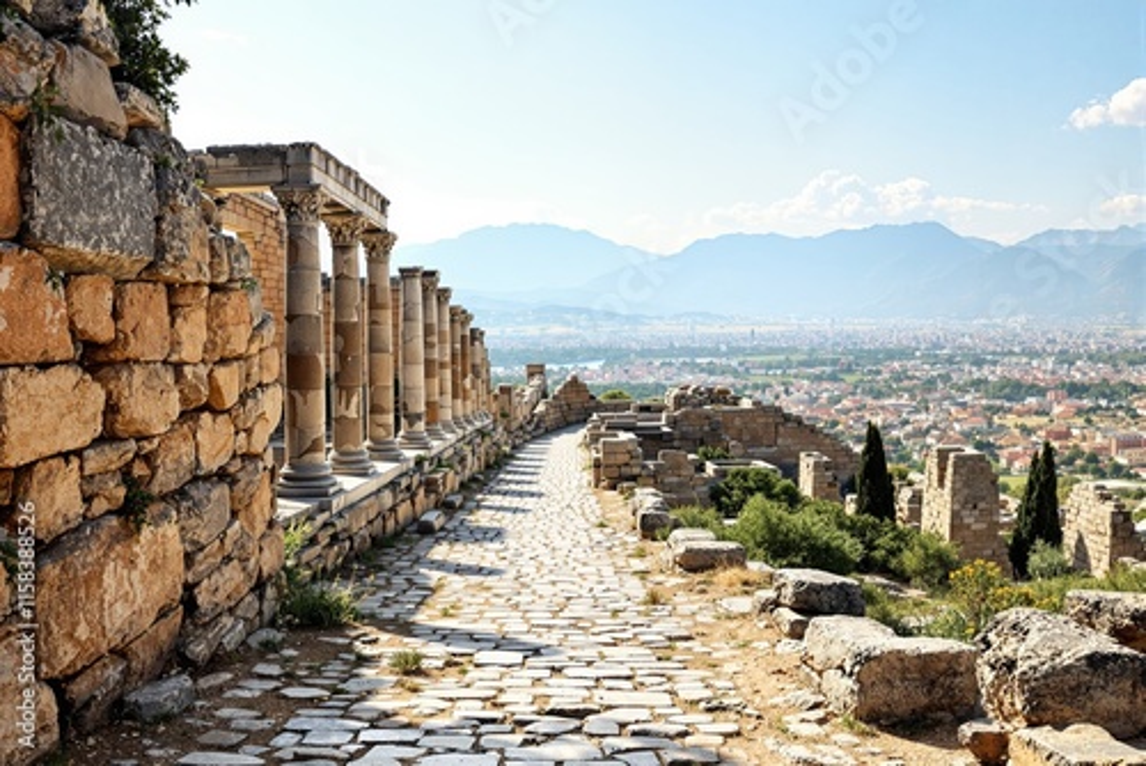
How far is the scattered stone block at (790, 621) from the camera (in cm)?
761.7
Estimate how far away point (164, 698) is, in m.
5.352
